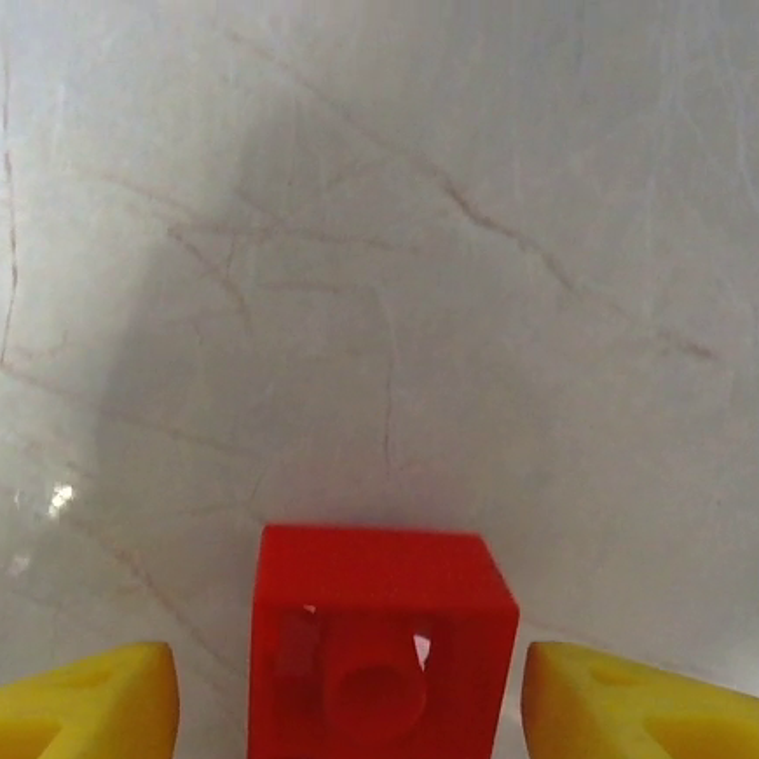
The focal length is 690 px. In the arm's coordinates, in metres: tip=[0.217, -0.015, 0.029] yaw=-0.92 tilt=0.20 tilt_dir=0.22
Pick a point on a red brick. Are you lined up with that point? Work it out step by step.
Red brick: pixel (379, 681)
Going straight down, the gripper lands at: (348, 680)
Error right in the picture ≈ 0.004 m
Error up in the picture ≈ 0.003 m
Picture right, in the arm's axes = (cos(yaw), sin(yaw)) = (cos(-0.92), sin(-0.92)) = (0.606, -0.796)
Picture up, in the arm's axes = (-sin(yaw), cos(yaw)) = (0.796, 0.606)
Move = error right × picture right + error up × picture up = 0.004 × (0.606, -0.796) + 0.003 × (0.796, 0.606) = (0.005, -0.001) m
Target = tip + move = (0.217, -0.015) + (0.005, -0.001) = (0.222, -0.016) m
Distance to move = √(0.005² + (-0.001)²) = 0.005 m
Lined up (within 0.02 m)? 0.005 < 0.02, so yes
